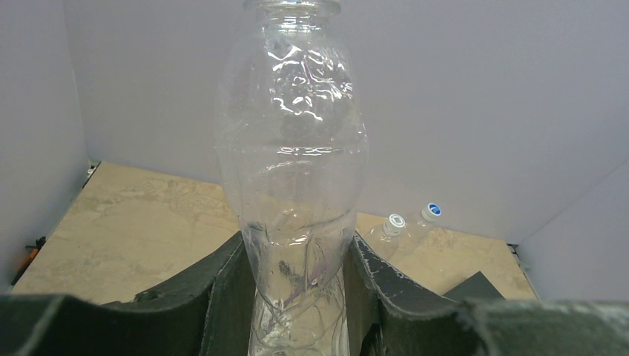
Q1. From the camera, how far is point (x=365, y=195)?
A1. 815mm.

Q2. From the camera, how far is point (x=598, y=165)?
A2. 778mm.

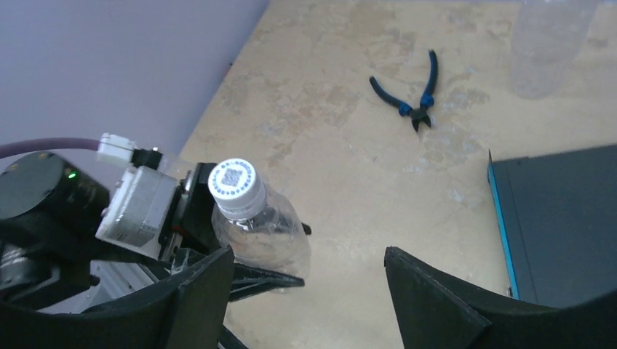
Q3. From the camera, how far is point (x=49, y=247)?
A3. 235mm.

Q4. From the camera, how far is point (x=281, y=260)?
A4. 249mm.

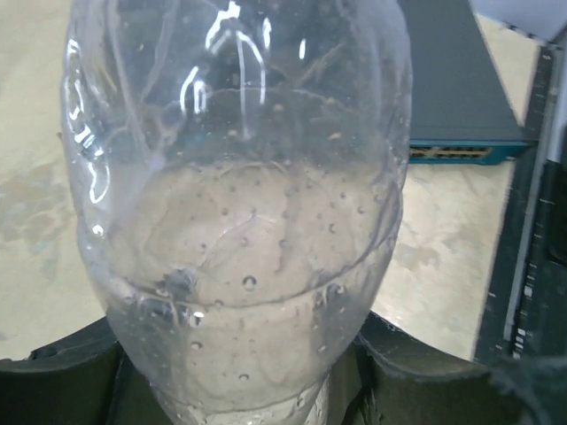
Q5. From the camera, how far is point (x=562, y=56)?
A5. 552mm.

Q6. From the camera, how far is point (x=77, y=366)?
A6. 61mm.

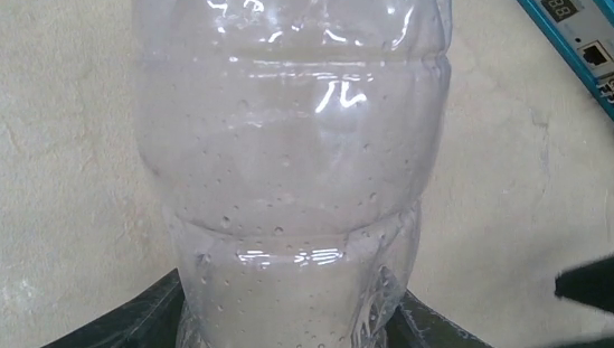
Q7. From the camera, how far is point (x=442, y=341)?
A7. 84mm.

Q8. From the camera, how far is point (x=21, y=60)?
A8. 193mm.

